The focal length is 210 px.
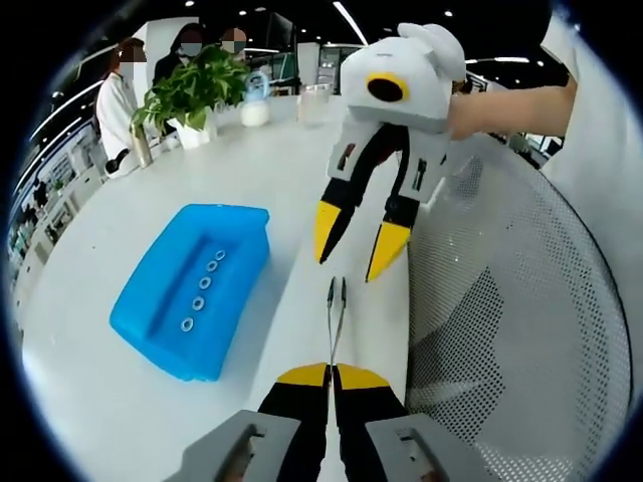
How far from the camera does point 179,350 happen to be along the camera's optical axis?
15.0cm

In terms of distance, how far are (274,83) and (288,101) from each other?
24.03 inches

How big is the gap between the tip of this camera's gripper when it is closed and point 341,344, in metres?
0.061

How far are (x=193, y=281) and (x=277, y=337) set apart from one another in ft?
0.399

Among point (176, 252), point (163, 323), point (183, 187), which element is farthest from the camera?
point (183, 187)

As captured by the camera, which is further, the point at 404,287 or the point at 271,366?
the point at 404,287

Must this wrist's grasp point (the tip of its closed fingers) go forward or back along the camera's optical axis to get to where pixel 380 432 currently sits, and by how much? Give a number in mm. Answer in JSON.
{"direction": "back", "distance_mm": 66}

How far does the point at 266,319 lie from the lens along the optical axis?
7.31 inches

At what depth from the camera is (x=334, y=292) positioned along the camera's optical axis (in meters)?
0.208

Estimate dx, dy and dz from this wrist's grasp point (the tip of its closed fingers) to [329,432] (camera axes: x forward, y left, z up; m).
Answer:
(0.010, 0.008, -0.075)

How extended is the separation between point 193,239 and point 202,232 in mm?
15

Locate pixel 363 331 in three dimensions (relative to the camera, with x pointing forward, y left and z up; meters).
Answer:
(0.183, -0.025, -0.064)

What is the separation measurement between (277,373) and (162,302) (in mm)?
153

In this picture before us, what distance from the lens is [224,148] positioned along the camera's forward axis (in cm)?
46.7

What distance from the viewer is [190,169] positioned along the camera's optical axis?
393 millimetres

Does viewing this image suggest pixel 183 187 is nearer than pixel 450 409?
No

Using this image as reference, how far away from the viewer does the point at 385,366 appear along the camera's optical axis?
163mm

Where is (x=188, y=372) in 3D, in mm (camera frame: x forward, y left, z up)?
(102, 99, -75)

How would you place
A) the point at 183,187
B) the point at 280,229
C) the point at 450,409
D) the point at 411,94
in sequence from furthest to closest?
the point at 183,187 → the point at 280,229 → the point at 450,409 → the point at 411,94

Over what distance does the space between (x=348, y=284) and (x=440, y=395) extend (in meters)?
0.143

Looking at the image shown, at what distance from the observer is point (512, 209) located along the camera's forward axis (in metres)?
0.157

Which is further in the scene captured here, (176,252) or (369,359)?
(176,252)

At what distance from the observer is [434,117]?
10.8 cm

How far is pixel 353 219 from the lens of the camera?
0.280m

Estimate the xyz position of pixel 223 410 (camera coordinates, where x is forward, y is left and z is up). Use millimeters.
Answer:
(127, 94, -126)

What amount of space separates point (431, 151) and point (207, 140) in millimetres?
694

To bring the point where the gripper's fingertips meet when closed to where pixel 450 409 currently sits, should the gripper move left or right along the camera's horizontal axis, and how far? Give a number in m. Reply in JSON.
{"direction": "right", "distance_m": 0.093}
